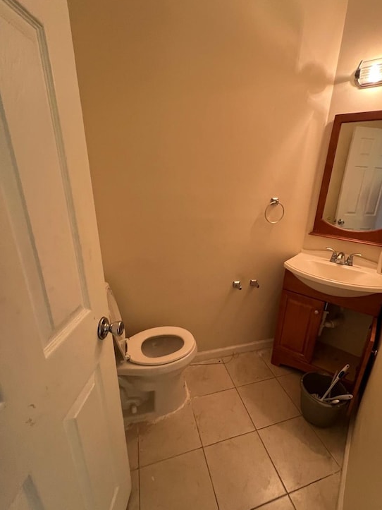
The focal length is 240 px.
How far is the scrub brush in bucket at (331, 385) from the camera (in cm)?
139.6
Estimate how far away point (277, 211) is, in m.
1.643
